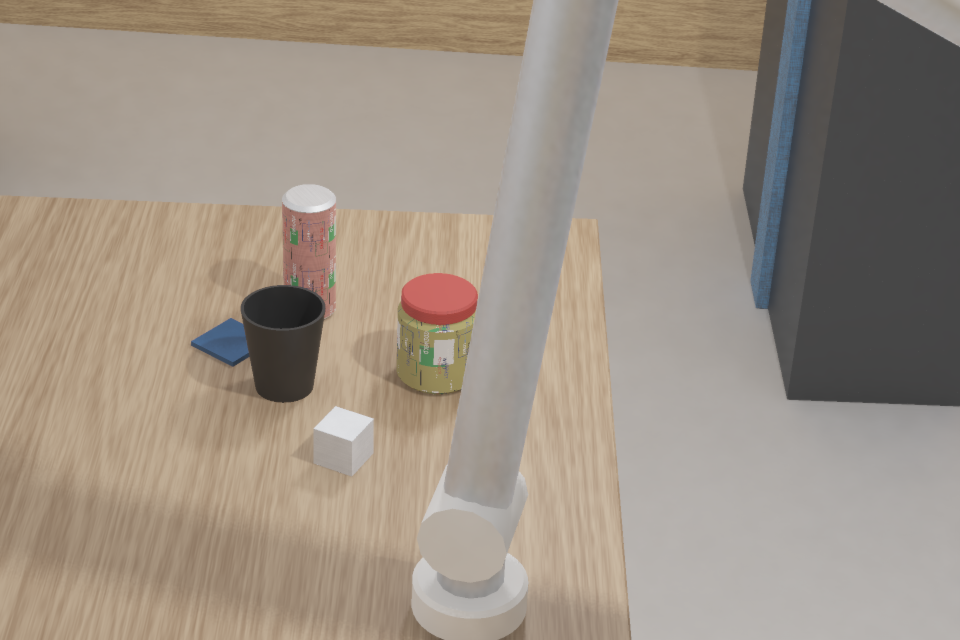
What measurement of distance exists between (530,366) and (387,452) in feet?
1.22

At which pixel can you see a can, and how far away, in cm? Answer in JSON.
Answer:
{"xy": [310, 241], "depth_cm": 192.4}

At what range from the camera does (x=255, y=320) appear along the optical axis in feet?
6.12

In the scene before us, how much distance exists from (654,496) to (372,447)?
1.32 m

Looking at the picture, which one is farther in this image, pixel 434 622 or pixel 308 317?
pixel 308 317

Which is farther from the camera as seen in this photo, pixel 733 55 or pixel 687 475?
pixel 733 55

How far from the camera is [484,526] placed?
152.4 centimetres

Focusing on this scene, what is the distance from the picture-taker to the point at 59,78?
4.19m

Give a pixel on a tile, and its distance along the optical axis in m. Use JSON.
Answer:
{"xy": [224, 342], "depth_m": 1.933}

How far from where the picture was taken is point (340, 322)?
198.2cm

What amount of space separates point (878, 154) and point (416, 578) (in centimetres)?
164.6

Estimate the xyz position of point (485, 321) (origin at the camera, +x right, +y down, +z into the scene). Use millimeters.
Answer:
(4, 1, 1444)

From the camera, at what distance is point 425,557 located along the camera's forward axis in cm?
155.5

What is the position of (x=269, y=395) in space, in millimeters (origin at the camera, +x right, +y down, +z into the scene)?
(-199, 71, 1858)

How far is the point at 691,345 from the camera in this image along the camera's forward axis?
3.42m

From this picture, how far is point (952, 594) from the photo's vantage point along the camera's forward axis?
2884mm

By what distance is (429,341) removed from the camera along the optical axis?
184.3 centimetres

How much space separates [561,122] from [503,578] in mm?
433

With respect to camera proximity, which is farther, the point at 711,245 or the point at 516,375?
the point at 711,245
